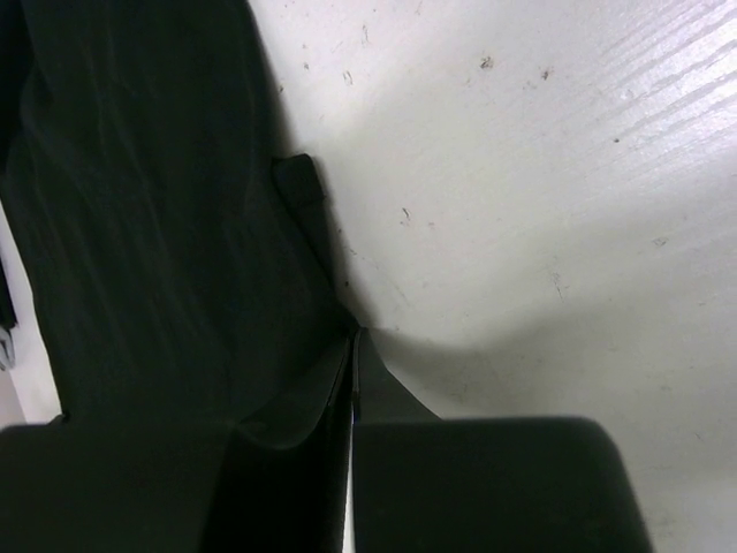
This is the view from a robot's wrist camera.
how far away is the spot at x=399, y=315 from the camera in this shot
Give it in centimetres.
Approx. 14.0 cm.
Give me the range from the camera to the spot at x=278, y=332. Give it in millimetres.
Approx. 175 mm.
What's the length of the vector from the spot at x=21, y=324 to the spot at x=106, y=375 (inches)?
Approx. 11.4 in.
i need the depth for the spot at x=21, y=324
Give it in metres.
Approx. 0.508 m.
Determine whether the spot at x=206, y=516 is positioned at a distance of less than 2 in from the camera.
Yes.
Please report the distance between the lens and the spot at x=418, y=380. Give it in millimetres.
Approx. 141 mm.
